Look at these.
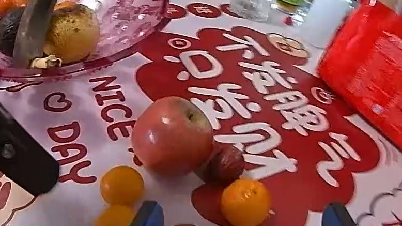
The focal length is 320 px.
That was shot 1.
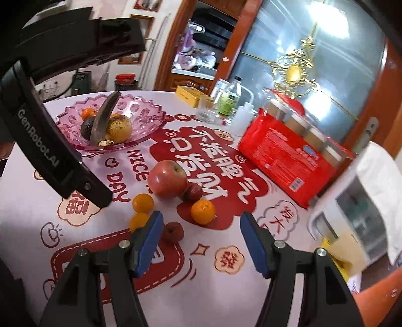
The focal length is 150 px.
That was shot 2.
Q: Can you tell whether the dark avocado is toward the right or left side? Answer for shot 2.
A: left
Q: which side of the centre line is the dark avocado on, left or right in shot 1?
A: left
